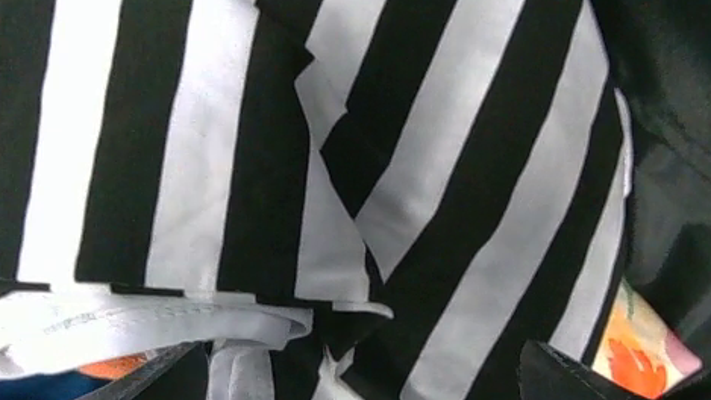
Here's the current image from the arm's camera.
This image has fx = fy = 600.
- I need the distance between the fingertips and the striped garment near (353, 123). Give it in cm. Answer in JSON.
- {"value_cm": 7.3}
